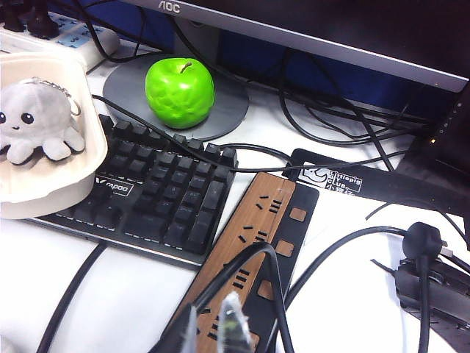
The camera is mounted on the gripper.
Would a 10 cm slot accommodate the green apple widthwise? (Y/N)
Y
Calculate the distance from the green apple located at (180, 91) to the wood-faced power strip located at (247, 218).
Close to 15.8 cm.
